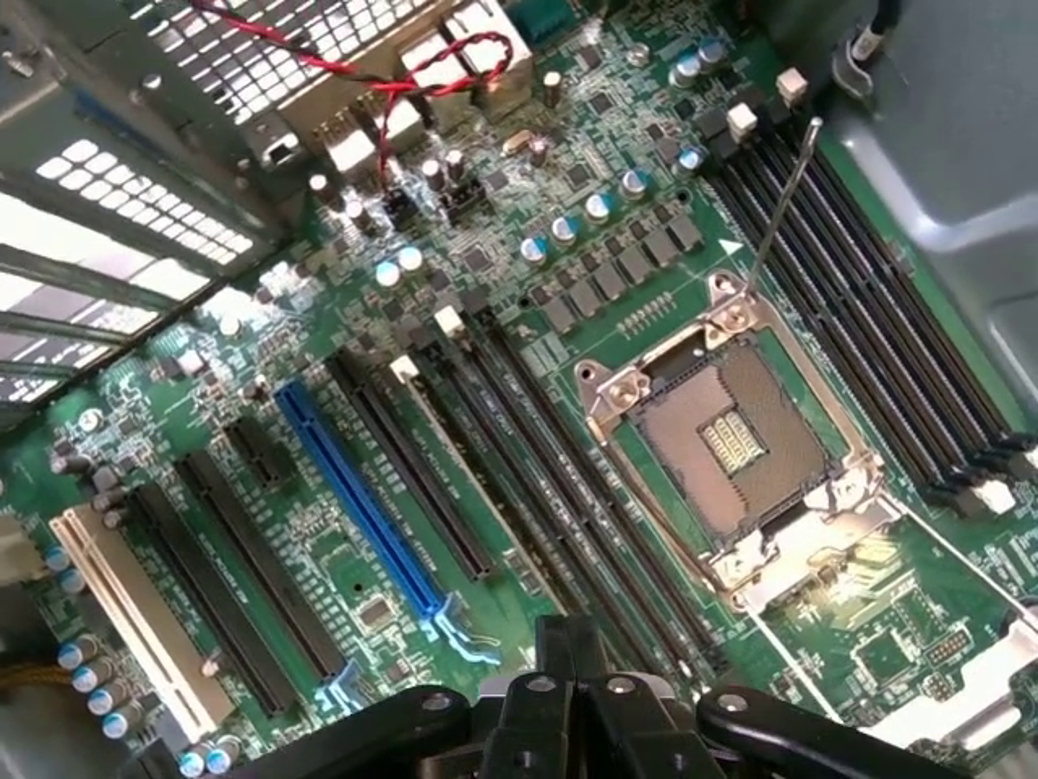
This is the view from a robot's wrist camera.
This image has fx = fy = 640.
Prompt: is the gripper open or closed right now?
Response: the gripper is closed.

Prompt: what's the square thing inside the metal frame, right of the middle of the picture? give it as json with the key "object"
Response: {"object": "cpu socket"}

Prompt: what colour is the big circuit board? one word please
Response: green

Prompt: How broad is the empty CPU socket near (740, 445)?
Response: around 4.9 centimetres

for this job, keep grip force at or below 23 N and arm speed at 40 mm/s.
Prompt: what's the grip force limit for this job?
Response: the grip force limit is 23 N.

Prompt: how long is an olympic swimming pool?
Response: an olympic swimming pool is 50 metres long.

